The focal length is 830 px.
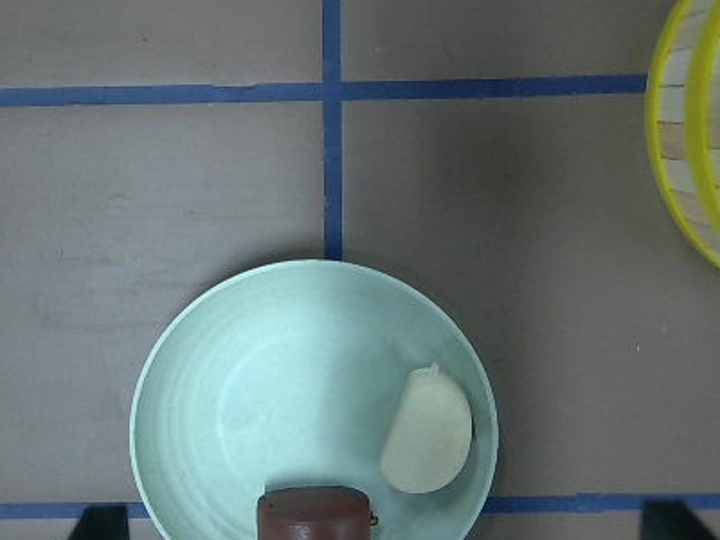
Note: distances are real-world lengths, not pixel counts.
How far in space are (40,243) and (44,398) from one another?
9.0cm

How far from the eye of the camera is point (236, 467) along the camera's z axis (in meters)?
0.48

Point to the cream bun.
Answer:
[427, 432]

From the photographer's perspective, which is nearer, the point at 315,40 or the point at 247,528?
the point at 315,40

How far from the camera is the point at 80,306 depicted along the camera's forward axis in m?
0.46

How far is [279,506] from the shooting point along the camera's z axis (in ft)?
1.51

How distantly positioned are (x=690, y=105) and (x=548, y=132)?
78 millimetres

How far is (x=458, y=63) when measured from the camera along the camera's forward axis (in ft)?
1.46

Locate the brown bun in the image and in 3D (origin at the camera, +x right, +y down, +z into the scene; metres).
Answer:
(314,531), at (-0.025, 0.138, 0.447)

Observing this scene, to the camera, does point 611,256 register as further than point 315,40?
Yes

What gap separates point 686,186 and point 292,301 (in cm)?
21.2

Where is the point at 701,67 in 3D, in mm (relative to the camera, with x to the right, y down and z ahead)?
(157, -93, 386)

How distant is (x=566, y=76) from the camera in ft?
1.47

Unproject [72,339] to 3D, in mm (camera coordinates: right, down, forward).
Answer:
(-163, 39, 467)

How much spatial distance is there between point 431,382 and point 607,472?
5.01 inches

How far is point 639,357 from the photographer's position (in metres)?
0.48

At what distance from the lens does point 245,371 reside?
0.47 metres

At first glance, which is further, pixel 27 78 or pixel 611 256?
pixel 611 256

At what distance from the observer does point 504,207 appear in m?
0.46
